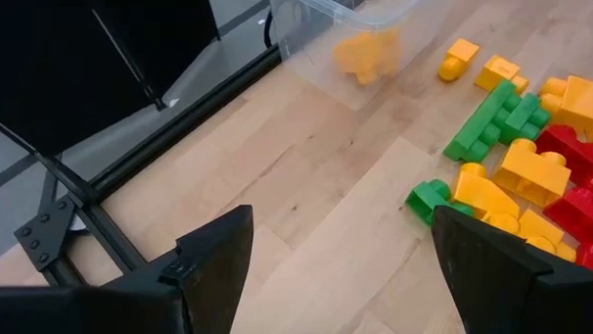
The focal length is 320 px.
i need the depth for pixel x=364, y=57
Answer in millimeters. Digits only.
338

What's the camera depth reading for pixel x=244, y=259? Answer in millimeters. Digits only.
97

Does pixel x=31, y=65 or pixel x=490, y=79 sit farther from the camera?
pixel x=31, y=65

So how far away from us is pixel x=432, y=319 in this picture? Answer in millimeters. Digits only.
290

